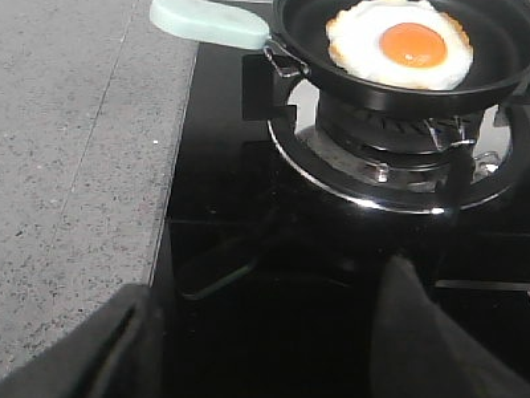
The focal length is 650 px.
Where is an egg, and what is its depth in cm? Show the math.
Pixel: (390, 40)
Endpoints: (326, 27), (472, 53)
Size in the image = √((472 - 326)² + (53 - 27)²) = 148 px
Actual size ≈ 9.1 cm
Distance = focal length · actual size / size in the image = 650 · 9.1 / 148 = 40.0 cm
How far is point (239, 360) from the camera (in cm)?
31.9
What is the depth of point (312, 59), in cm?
35.4
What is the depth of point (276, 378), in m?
0.312
